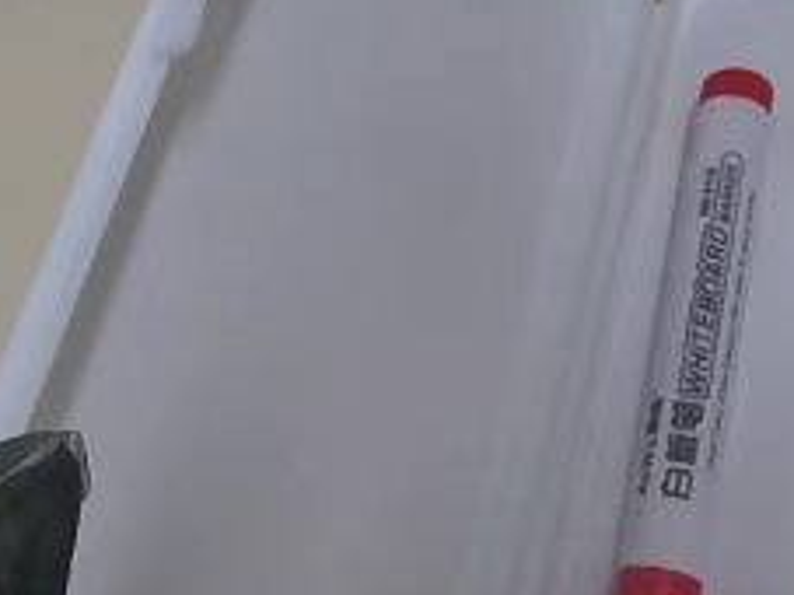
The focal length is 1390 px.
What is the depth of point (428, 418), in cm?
20.4
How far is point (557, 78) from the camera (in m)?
0.240
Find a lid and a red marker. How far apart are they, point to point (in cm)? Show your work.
Lid: pixel (309, 316), depth ≈ 18.4 cm
Red marker: pixel (711, 225), depth ≈ 23.2 cm
Offset in the image plane ≈ 6.5 cm
Depth offset = 23.2 - 18.4 = 4.8 cm
Total distance = √(offset in the image plane² + depth offset²) = √(6.5² + 4.8²) = 8.1 cm
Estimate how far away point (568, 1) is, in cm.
24.4
